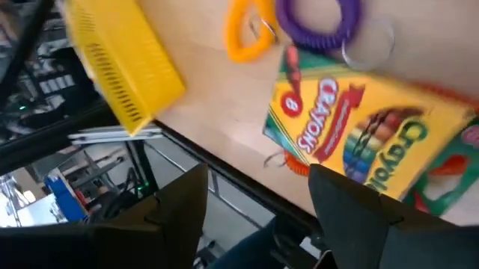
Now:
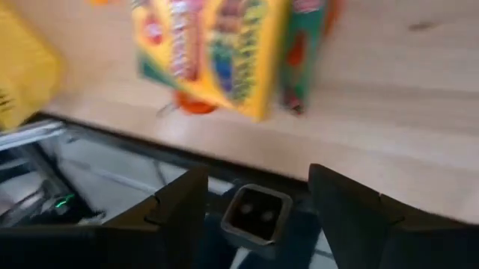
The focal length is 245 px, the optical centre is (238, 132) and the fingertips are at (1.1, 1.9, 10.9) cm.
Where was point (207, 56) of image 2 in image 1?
[345, 147]
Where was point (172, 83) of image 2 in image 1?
[293, 149]
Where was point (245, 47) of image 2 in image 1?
[388, 156]
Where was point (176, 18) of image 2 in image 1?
[320, 104]
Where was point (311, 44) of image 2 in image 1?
[473, 166]
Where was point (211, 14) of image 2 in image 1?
[363, 116]
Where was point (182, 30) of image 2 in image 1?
[322, 116]
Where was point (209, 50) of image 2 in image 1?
[351, 144]
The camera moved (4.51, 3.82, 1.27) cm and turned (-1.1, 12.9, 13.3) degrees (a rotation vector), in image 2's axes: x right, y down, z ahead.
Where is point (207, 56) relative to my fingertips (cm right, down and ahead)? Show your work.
Match in image 1: (345, 147)
Lens distortion: small
Corrected for the turn = (345, 147) rotated by (1.1, -12.9, -13.3) degrees = (285, 124)
Disparity in x = 285 - 207 = 78 px
Pixels from centre = 285 - 238 = 47 px
Depth = (focal length * move right - pixels from centre * move ahead) / disparity = (245 * 4.51 - 47 * 1.27) / 78 = (1104.95 - 59.69) / 78 = 1045.26 / 78 = 13.4 cm
Right of the camera = (x - centre x) * depth / focal length = (207 - 238) * 13.4 / 245 = -1.7 cm
Down from the camera = (y - centre y) * depth / focal length = (56 - 132) * 13.4 / 245 = -4.2 cm
Offset = (right, down, depth) - fingertips = (-1.7, -4.2, 13.4) - (1.1, 1.9, 10.9) = (-2.8, -6.1, 2.5) cm
If I closed now, would that point be between the fingertips? no
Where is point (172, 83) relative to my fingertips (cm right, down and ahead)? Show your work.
Match in image 1: (293, 149)
Lens distortion: small
Corrected for the turn = (293, 149) rotated by (1.1, -12.9, -13.3) degrees = (239, 137)
Disparity in x = 239 - 172 = 67 px
Pixels from centre = 239 - 238 = 1 px
Depth = (focal length * move right - pixels from centre * move ahead) / disparity = (245 * 4.51 - 1 * 1.27) / 67 = (1104.95 - 1.27) / 67 = 1103.68 / 67 = 16.5 cm
Right of the camera = (x - centre x) * depth / focal length = (172 - 238) * 16.5 / 245 = -4.4 cm
Down from the camera = (y - centre y) * depth / focal length = (83 - 132) * 16.5 / 245 = -3.3 cm
Offset = (right, down, depth) - fingertips = (-4.4, -3.3, 16.5) - (1.1, 1.9, 10.9) = (-5.5, -5.2, 5.6) cm
If I closed now, would that point be between the fingertips? no
